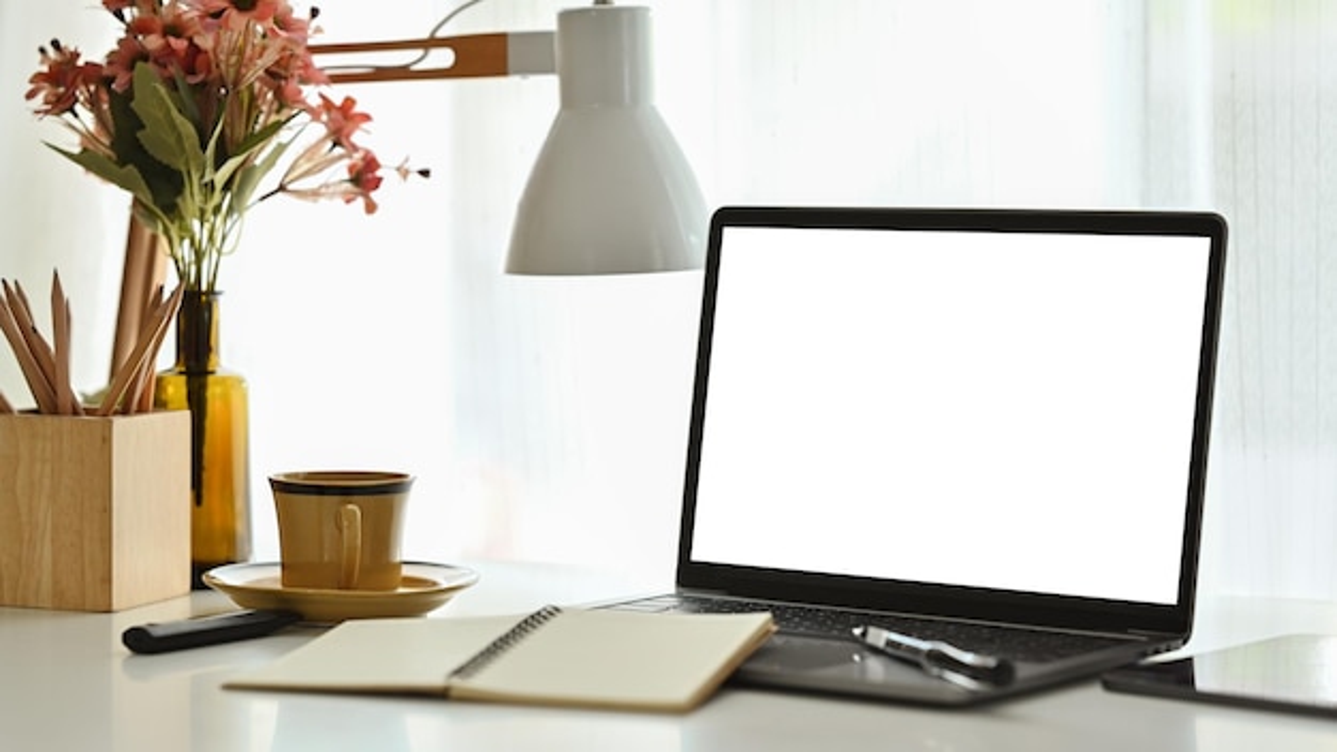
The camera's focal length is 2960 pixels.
Need the spiral notebook near (528, 659)'s length. (Unit: metres) Roughly is fine.
=> 0.3 m.
So how far away from us is the spiral notebook near (528, 659) in this picture in metres? Roughly is fine.
=> 1.5 m.
How far is it from the laptop keyboard near (898, 624) over to the amber glass vase near (210, 436) in metres? Roughly is fine.
=> 0.5 m.
The laptop keyboard near (898, 624): how long in metres? Roughly is fine.
=> 0.3 m.
